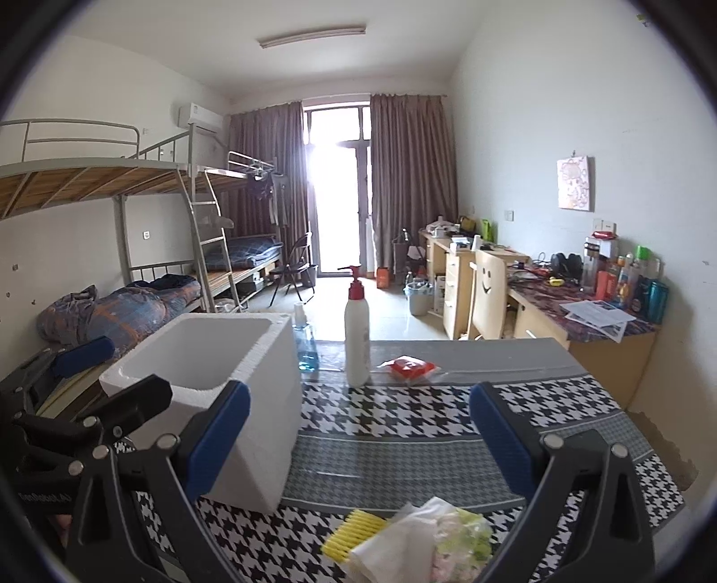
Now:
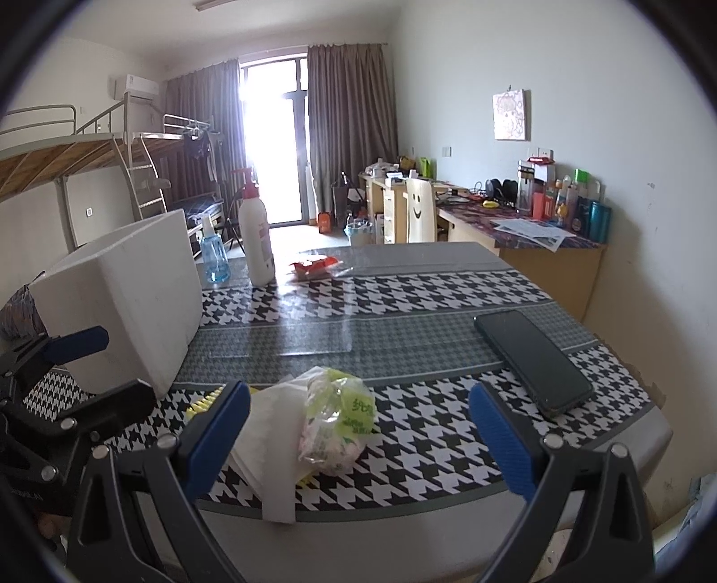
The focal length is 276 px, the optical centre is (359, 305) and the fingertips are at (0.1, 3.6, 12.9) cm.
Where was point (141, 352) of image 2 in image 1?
[260, 483]
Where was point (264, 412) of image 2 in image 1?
[398, 545]
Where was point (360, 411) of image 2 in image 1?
[483, 545]
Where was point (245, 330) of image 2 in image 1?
[352, 444]
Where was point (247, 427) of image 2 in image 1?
[384, 559]
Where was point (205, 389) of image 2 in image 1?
[321, 509]
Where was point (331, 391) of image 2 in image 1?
[464, 532]
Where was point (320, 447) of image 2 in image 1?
[456, 577]
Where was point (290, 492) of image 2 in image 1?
out of view
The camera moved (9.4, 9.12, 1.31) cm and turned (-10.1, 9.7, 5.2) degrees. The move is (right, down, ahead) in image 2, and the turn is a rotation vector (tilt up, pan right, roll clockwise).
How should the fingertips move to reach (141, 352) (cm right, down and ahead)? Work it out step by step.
In image 1: (260, 483)
Lens distortion: too large to triangulate
Depth ≈ 19.5 cm
Right of the camera ≈ -20.5 cm
Down from the camera ≈ 4.4 cm
From the fingertips = (right, down, depth) - fingertips = (-20.5, 4.4, 19.5) - (0.1, 3.6, 12.9) = (-20.6, 0.8, 6.6) cm
Between the fingers? no
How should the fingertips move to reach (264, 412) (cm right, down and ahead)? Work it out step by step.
In image 1: (398, 545)
Lens distortion: too large to triangulate
Depth ≈ 19.5 cm
Right of the camera ≈ -7.4 cm
Down from the camera ≈ 8.4 cm
From the fingertips = (right, down, depth) - fingertips = (-7.4, 8.4, 19.5) - (0.1, 3.6, 12.9) = (-7.5, 4.8, 6.6) cm
Between the fingers? no
